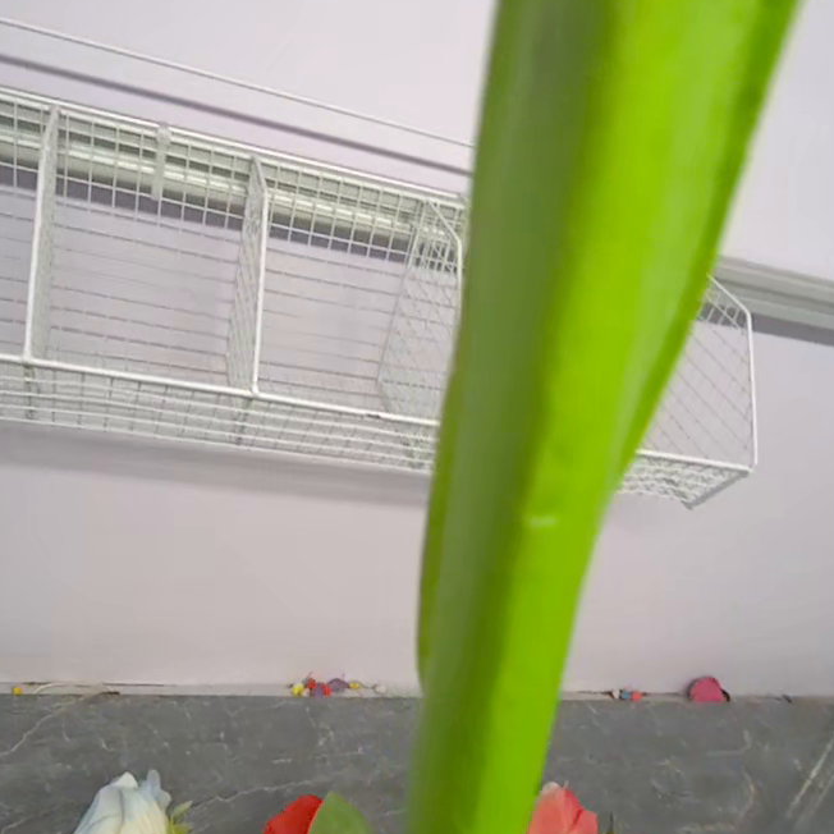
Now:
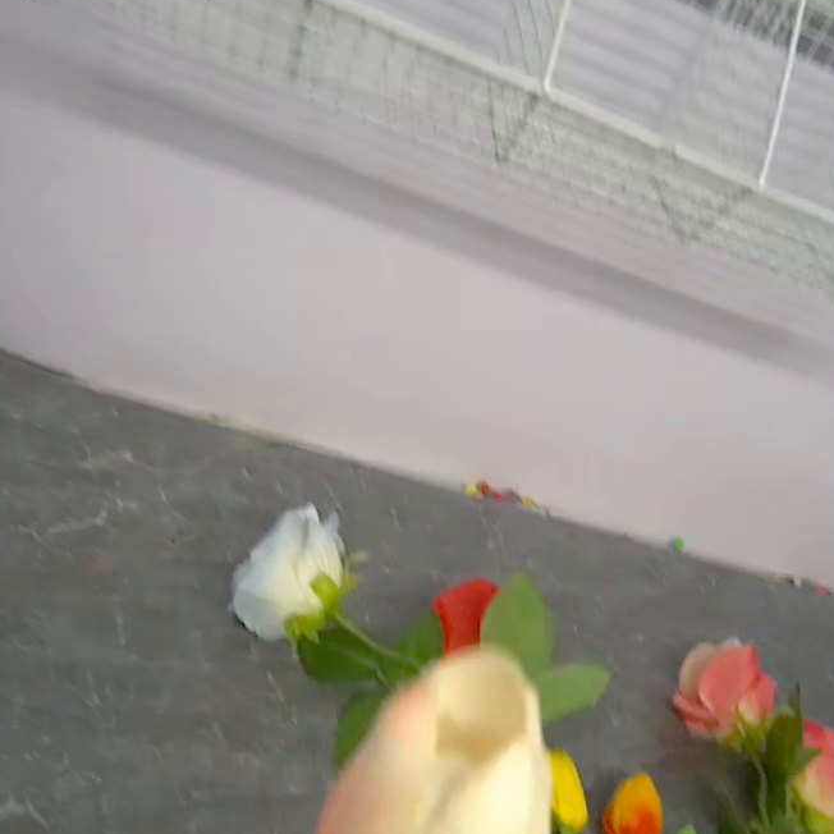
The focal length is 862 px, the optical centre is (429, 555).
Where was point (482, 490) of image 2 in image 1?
[309, 686]
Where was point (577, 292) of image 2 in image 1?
[351, 499]
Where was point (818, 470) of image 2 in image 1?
[603, 596]
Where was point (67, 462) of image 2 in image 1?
out of view
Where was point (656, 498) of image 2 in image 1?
hidden
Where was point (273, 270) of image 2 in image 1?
[63, 542]
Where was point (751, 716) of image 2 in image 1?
out of view
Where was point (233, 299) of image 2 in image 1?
[29, 575]
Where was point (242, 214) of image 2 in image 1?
[22, 500]
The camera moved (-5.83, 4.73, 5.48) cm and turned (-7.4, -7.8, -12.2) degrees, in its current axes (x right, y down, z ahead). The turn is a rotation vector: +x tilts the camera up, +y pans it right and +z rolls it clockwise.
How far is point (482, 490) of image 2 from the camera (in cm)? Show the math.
Same point in image 1: (309, 686)
Lens distortion: small
Corrected for the turn = (309, 686) rotated by (7.4, 7.8, 12.2) degrees = (414, 558)
Disparity in x = 414 - 482 = -68 px
Pixels from centre = 414 - 429 = -15 px
Depth = (focal length * move right - pixels from centre * move ahead) / disparity = (862 * (-5.83) - (-15) * 5.48) / (-68) = (-5025.46 - (-82.2)) / (-68) = -4943.26 / (-68) = 72.7 cm
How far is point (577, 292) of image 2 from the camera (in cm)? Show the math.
Same point in image 1: (351, 499)
Lens distortion: small, but non-square pixels can throw off triangulation
Depth by eye: about 63.4 cm
